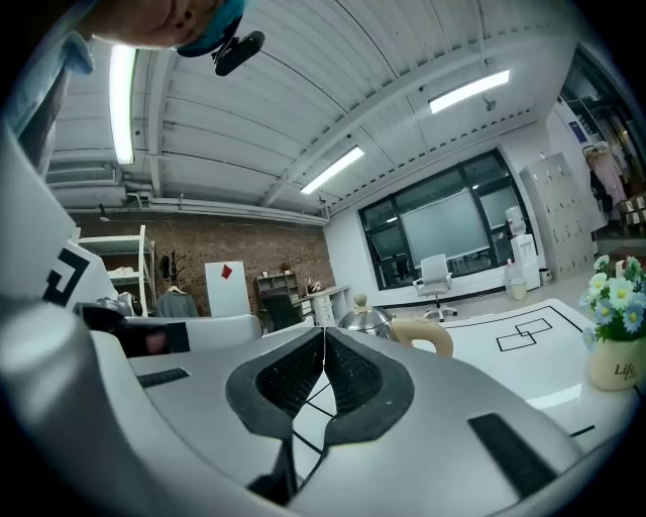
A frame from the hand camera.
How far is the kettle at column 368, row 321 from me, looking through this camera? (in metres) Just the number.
0.22

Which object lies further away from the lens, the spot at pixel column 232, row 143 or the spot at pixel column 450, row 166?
spot at pixel column 450, row 166

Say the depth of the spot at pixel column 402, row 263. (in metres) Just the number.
3.23

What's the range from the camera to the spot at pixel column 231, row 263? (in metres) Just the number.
1.89

